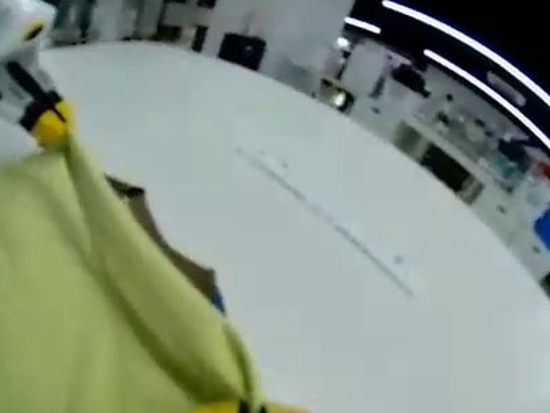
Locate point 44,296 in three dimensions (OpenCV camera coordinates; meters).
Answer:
(-0.144, 0.048, 0.129)

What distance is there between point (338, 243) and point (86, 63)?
3.315 ft

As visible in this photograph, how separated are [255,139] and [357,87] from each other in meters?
2.049

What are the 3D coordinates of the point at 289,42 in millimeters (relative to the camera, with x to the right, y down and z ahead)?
(183, -1644, 2506)

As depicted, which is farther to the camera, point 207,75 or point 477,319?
point 207,75

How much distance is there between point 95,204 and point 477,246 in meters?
0.652

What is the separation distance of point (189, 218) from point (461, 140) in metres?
4.039

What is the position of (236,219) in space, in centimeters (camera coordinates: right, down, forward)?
(-3.7, 1.2, 27.5)

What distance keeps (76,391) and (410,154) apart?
2.923m

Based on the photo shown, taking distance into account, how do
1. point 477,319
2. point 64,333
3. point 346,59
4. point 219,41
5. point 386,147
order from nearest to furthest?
point 64,333 < point 477,319 < point 386,147 < point 346,59 < point 219,41

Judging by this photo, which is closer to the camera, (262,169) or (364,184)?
(262,169)

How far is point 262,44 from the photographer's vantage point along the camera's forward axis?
2375 mm

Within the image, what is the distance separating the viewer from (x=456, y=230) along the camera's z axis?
1.671 ft

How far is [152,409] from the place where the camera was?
0.103 m

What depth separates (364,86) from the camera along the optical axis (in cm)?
212.7

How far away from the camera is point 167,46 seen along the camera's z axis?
1409 mm

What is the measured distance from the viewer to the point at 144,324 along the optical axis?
13.8 cm

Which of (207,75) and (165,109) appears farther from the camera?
(207,75)

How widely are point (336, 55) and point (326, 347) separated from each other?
2.620m

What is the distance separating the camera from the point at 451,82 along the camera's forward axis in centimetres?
491.0

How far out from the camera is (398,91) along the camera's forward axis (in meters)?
2.007

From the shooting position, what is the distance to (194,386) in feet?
0.381

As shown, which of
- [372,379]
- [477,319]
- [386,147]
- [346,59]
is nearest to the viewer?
[372,379]
